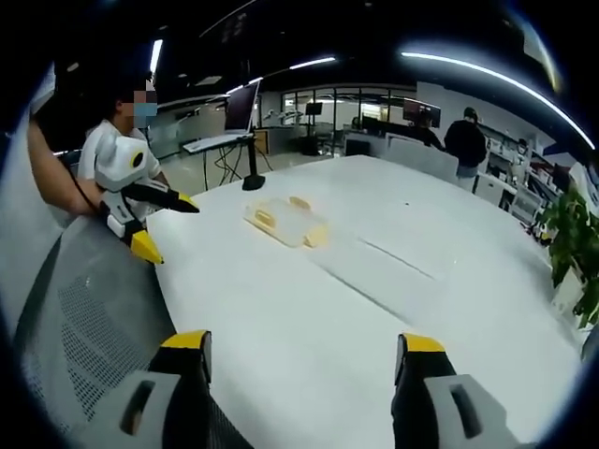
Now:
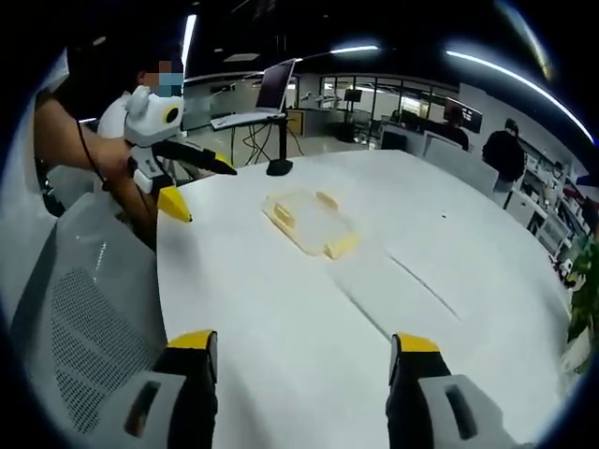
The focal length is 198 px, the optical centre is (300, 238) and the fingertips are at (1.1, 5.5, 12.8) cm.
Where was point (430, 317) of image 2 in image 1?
[409, 283]
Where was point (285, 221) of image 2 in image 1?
[267, 222]
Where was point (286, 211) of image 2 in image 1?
[267, 214]
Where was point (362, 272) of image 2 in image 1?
[340, 255]
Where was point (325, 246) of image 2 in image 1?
[304, 238]
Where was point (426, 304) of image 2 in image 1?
[403, 273]
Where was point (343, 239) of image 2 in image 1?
[319, 231]
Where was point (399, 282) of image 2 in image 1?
[374, 258]
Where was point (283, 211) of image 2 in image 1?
[264, 215]
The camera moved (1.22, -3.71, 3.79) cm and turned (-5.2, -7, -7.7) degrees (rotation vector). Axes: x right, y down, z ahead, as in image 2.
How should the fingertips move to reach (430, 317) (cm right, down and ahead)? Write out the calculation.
In image 1: (409, 283)
Lens distortion: too large to triangulate
Depth by eye ≈ 20.2 cm
Right of the camera ≈ 17.2 cm
Down from the camera ≈ 10.4 cm
Offset = (right, down, depth) - fingertips = (17.2, 10.4, 20.2) - (1.1, 5.5, 12.8) = (16.1, 4.9, 7.4) cm
Between the fingers? no
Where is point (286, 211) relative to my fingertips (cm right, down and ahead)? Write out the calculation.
In image 1: (267, 214)
Lens distortion: small
With the camera's turn undone = (267, 214) rotated by (5.2, 7, 7.7) degrees = (296, 193)
Parallax in y = 193 - 211 = -18 px
Pixels from centre = 193 - 238 = -45 px
Depth = (focal length × move down - pixels from centre × move ahead) / parallax = (198 × (-3.71) - (-45) × 3.79) / (-18) = (-734.58 - (-170.55)) / (-18) = -564.03 / (-18) = 31.3 cm
Right of the camera = (x - centre x) × depth / focal length = (286 - 300) × 31.3 / 198 = -2.2 cm
Down from the camera = (y - centre y) × depth / focal length = (211 - 238) × 31.3 / 198 = -4.3 cm
Offset = (right, down, depth) - fingertips = (-2.2, -4.3, 31.3) - (1.1, 5.5, 12.8) = (-3.3, -9.8, 18.5) cm
Between the fingers? no
